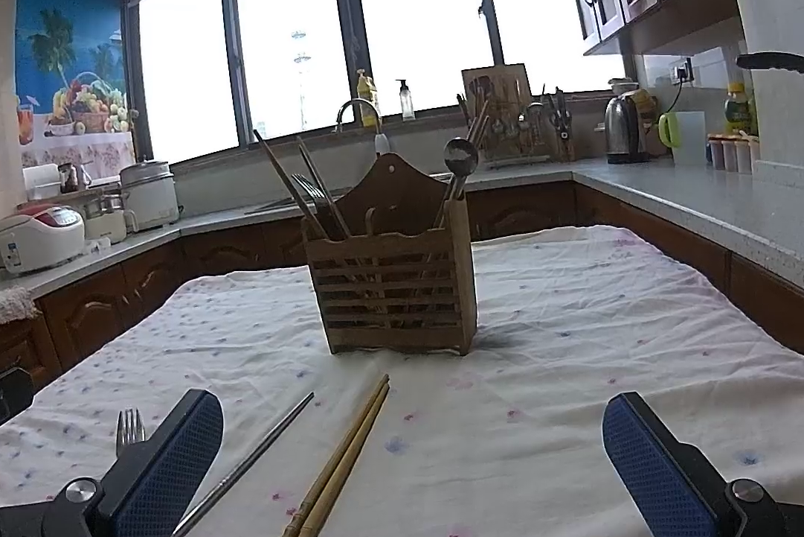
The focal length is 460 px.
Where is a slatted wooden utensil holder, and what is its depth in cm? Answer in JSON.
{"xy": [398, 284], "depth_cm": 41.7}
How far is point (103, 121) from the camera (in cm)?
195.8
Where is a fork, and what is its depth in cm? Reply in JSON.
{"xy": [129, 430], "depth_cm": 31.8}
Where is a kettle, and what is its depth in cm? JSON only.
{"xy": [625, 140], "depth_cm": 137.2}
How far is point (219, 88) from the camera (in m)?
2.193
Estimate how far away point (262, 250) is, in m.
1.571
